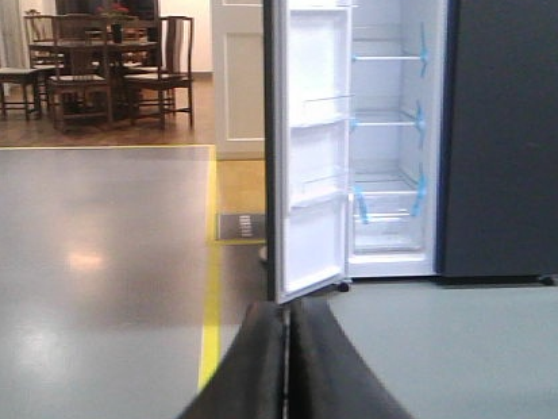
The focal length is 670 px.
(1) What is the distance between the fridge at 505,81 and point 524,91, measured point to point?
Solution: 0.08 m
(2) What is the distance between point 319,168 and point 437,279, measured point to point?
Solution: 0.71 m
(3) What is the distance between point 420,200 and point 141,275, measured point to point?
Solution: 1.15 m
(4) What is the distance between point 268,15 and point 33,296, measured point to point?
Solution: 1.36 m
